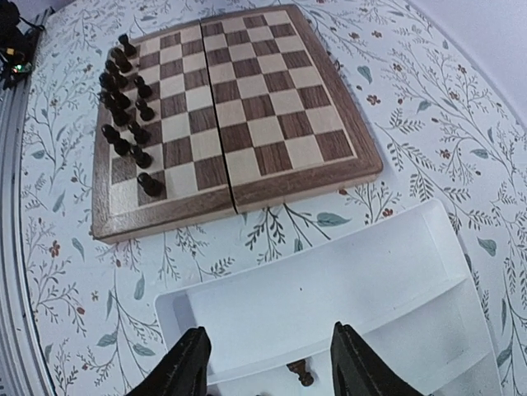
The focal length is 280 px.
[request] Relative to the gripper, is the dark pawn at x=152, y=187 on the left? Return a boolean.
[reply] True
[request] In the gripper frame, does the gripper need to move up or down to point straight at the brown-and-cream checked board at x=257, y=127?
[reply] Move up.
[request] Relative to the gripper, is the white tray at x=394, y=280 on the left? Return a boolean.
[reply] False
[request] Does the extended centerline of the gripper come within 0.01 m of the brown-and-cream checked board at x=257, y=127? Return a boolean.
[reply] False
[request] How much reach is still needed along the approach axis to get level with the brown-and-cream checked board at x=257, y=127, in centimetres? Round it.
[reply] Approx. 21 cm.
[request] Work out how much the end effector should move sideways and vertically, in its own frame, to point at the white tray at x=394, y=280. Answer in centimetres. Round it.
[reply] The gripper should go 12 cm right and 8 cm down.
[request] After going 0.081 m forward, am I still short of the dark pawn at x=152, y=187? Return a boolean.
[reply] True
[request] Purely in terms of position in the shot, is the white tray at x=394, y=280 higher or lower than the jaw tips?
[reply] In the shot, the white tray at x=394, y=280 appears higher than the jaw tips.
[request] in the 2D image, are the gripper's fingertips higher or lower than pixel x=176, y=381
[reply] The gripper's fingertips are higher in the 2D image.
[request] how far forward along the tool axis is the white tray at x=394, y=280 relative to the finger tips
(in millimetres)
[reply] It's 115 mm.
